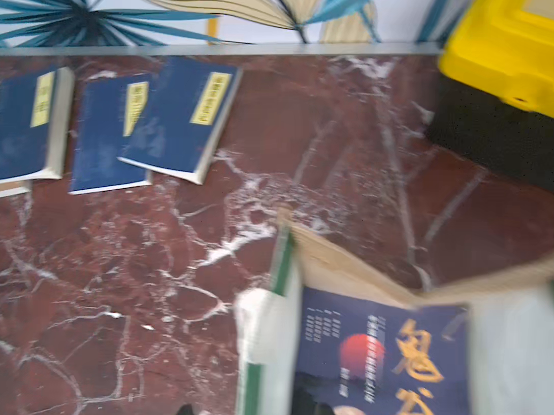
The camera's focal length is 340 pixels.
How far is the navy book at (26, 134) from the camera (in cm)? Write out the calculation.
True size ≈ 18.3 cm
Edge pixels: (21, 179), (35, 72)
Apparent size = √((35 - 21)² + (179 - 72)²) = 108 px
Depth = focal length · true size / apparent size = 340 · 18.3 / 108 = 57.6 cm
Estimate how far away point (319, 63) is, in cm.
52.0
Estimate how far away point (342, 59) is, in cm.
51.4
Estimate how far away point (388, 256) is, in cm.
41.9
